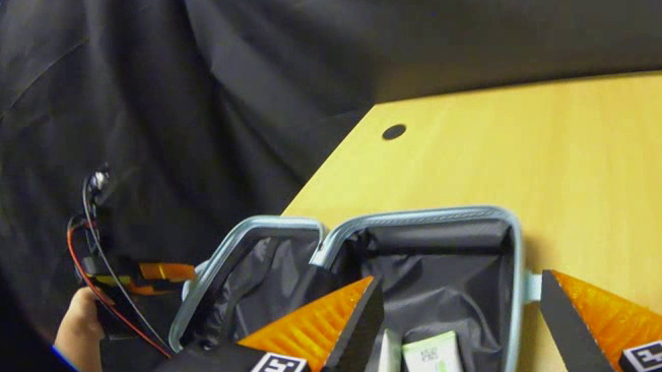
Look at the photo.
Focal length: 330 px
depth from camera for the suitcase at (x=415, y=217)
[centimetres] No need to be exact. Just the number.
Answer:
34
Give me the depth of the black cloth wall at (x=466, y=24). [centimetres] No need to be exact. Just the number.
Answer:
46
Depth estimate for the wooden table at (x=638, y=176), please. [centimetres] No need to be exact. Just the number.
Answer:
26
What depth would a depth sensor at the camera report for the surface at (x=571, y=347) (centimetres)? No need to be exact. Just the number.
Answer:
8
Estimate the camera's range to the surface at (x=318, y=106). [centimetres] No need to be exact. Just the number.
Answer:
81
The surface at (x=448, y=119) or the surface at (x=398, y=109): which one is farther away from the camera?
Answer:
surface at (x=398, y=109)
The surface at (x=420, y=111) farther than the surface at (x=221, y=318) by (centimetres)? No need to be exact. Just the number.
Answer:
20
